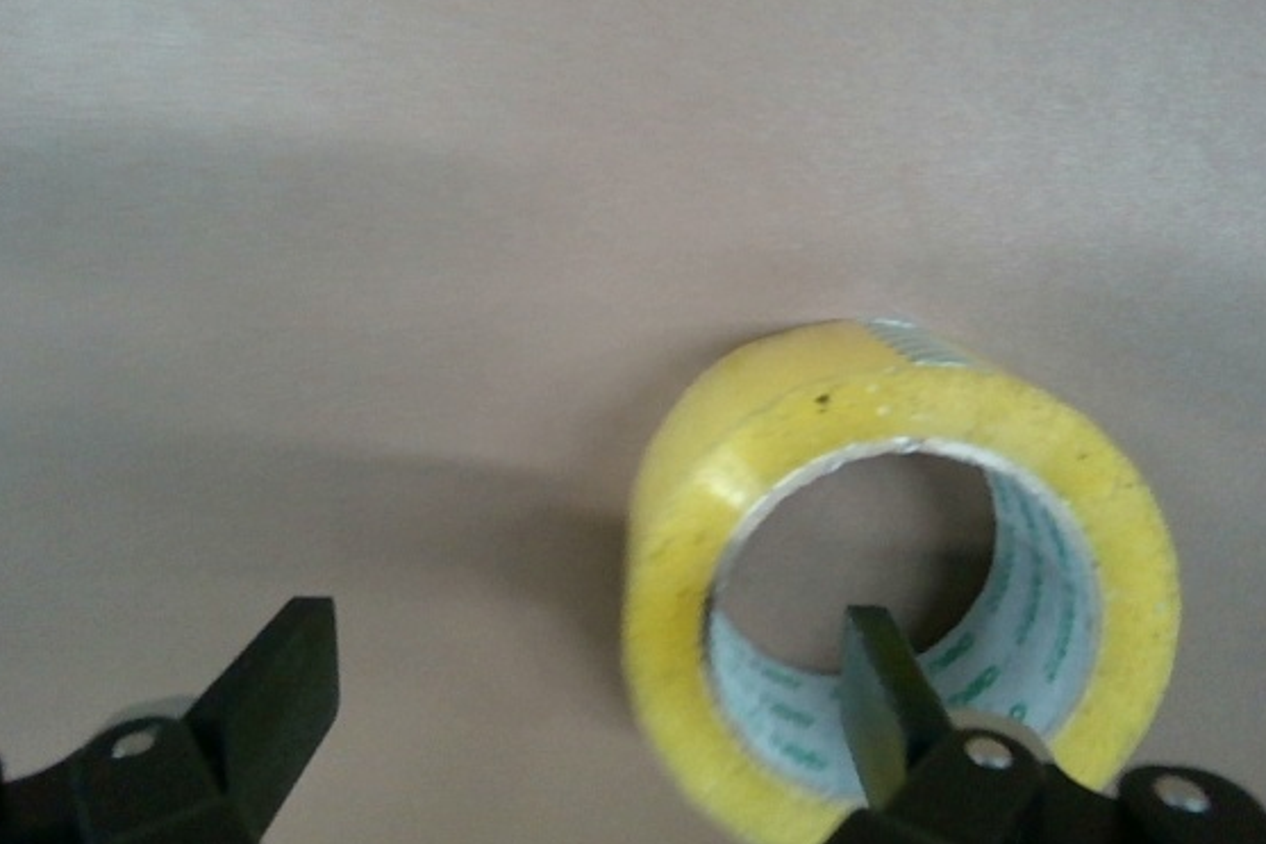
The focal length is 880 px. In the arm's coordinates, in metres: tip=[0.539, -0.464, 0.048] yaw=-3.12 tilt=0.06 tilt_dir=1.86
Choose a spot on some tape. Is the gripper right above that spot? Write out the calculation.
Tape: pixel (685, 542)
Going straight down, the gripper lands at: (600, 550)
Offset right in the picture ~ 0.018 m
Offset up in the picture ~ 0.024 m
Picture right, in the arm's axes = (cos(yaw), sin(yaw)) = (cos(-3.12), sin(-3.12)) = (-1.000, -0.022)
Picture up, in the arm's axes = (-sin(yaw), cos(yaw)) = (0.022, -1.000)
Move = offset right * picture right + offset up * picture up = 0.018 * (-1.000, -0.022) + 0.024 * (0.022, -1.000) = (-0.017, -0.024) m
Goal = tip + move = (0.539, -0.464) + (-0.017, -0.024) = (0.522, -0.488) m
Distance to move = sqrt((-0.017)**2 + (-0.024)**2) = 0.029 m
Lined up (within 0.02 m)? 0.029 >= 0.02, so no
